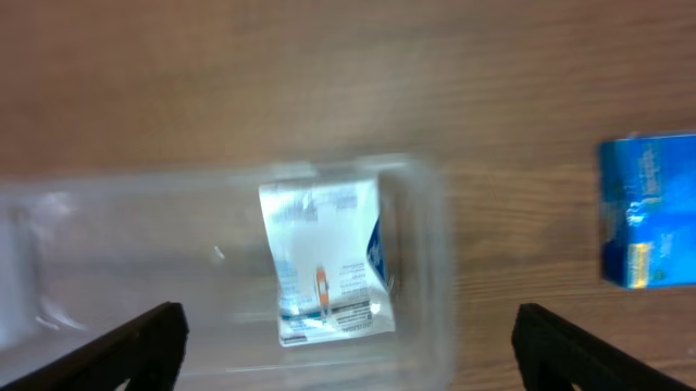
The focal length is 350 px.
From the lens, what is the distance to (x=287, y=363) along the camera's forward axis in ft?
0.910

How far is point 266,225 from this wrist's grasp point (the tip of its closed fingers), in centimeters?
13.5

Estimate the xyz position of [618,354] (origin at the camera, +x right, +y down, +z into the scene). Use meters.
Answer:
(0.051, 0.030, 0.065)

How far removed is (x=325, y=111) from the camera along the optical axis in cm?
25.7

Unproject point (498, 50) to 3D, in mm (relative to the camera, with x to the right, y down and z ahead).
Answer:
(112, -105, 256)

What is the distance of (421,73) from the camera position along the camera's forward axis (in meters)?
0.256

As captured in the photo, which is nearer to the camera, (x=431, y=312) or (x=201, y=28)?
(x=201, y=28)

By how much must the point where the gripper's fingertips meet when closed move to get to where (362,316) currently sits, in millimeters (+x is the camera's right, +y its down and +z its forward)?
(12, 44, 131)

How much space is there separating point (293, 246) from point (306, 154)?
2.83 inches

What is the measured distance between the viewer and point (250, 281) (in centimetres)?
26.9

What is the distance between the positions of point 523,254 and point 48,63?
377mm

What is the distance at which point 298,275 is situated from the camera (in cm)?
22.4

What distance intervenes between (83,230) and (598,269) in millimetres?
397

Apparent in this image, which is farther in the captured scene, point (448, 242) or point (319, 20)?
point (448, 242)

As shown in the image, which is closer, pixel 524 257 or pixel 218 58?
pixel 218 58

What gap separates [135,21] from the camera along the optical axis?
247 mm

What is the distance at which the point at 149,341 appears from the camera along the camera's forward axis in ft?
0.260

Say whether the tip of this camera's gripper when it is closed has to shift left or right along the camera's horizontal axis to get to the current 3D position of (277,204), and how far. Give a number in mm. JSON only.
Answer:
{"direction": "left", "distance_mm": 41}

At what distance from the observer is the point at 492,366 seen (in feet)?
0.925

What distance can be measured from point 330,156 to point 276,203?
6.1 centimetres

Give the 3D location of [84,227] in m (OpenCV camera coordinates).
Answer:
(-0.194, 0.025, 0.261)

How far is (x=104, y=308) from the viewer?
0.269 meters

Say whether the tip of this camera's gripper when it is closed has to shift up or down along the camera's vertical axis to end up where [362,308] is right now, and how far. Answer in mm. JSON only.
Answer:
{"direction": "down", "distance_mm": 39}

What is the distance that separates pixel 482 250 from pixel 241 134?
0.201m

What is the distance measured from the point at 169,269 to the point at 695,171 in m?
0.379
